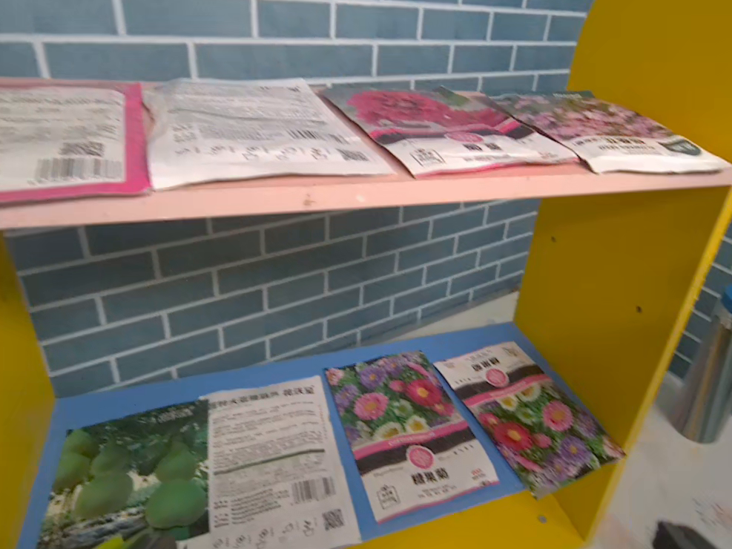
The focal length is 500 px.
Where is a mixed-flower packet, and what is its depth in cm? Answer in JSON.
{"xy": [620, 140], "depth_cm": 33.0}
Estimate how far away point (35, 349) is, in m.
0.408
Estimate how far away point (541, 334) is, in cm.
57.3
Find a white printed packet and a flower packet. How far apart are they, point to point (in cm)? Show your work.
White printed packet: pixel (230, 127), depth ≈ 26.7 cm
Flower packet: pixel (423, 458), depth ≈ 43.5 cm
Gap in the image plane ≈ 25.3 cm
Depth gap = 43.5 - 26.7 = 16.8 cm
Total distance = sqrt(gap in the image plane^2 + depth gap^2) = sqrt(25.3^2 + 16.8^2) = 30.4 cm
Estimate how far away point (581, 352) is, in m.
0.515
